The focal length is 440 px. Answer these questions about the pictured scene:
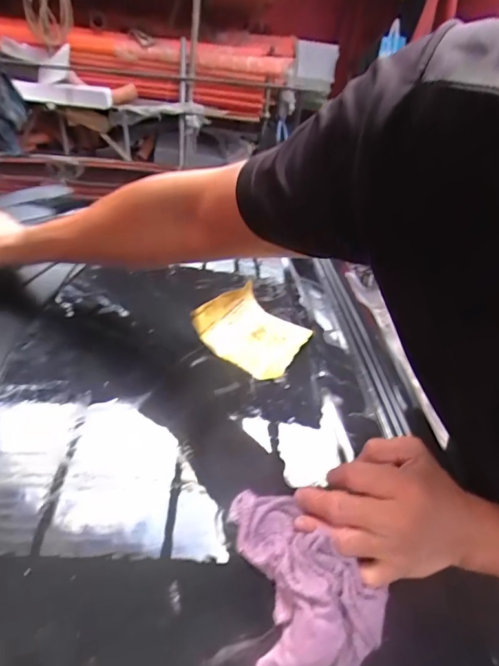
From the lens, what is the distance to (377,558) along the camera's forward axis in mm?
327

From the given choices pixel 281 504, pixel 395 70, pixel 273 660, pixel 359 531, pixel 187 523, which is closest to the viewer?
pixel 395 70

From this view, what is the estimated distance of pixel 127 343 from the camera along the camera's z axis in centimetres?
51.1

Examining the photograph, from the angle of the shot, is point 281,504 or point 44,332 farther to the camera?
point 44,332

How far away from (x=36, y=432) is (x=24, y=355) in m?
0.432

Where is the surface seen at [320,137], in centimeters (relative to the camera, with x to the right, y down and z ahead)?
(4.8, -13.3, 30.1)

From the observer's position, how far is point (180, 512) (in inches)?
35.32

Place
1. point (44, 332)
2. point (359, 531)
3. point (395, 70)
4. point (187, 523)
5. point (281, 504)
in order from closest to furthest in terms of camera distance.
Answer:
point (395, 70) < point (359, 531) < point (281, 504) < point (44, 332) < point (187, 523)

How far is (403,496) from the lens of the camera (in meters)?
0.336

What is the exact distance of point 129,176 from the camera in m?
1.691

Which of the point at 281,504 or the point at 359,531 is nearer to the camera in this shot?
the point at 359,531

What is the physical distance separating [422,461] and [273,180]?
0.255 m

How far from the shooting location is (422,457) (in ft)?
1.201

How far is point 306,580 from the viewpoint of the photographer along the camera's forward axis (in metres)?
0.312

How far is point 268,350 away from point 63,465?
56.9 centimetres

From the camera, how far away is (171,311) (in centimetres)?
56.6

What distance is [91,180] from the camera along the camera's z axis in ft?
4.982

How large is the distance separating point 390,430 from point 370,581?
21.7 cm

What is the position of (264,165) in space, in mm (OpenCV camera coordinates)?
(11, -130, 344)

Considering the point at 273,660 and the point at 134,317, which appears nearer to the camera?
the point at 273,660

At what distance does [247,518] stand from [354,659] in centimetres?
11.8

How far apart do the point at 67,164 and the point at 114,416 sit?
85.0 cm

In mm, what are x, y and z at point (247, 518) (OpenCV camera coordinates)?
(-2, 150, 360)
